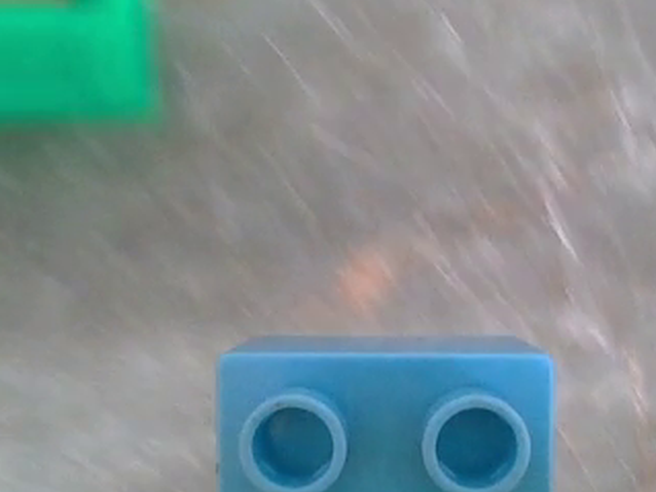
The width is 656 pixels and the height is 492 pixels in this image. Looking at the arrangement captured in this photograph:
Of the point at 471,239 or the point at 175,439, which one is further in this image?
the point at 471,239

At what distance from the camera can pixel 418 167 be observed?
0.781 ft

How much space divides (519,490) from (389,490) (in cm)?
1.1

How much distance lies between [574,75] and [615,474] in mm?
122

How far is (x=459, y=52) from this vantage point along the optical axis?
0.25 metres

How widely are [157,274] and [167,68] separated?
0.06m

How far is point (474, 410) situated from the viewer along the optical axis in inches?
2.76

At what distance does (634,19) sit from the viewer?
0.852 feet

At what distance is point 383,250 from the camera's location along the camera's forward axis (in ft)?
0.76

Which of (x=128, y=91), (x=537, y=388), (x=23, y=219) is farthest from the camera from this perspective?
(x=23, y=219)

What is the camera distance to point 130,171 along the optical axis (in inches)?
8.94

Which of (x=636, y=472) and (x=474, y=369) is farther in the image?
(x=636, y=472)

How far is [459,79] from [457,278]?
0.202ft

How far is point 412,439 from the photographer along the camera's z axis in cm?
7.1

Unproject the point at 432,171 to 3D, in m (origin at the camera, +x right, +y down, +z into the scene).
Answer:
(0.031, -0.021, 0.238)

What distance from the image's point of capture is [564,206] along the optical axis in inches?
9.49

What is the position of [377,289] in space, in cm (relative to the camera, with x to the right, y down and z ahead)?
(1.4, 1.2, 22.8)

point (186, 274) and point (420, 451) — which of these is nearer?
point (420, 451)

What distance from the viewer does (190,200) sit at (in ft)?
0.74

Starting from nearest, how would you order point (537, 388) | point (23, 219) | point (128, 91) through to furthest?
point (537, 388)
point (128, 91)
point (23, 219)

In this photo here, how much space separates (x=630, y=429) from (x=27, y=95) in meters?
0.18

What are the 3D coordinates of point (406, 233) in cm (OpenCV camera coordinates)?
(2.3, -0.3, 23.3)

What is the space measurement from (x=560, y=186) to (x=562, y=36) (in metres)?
0.05
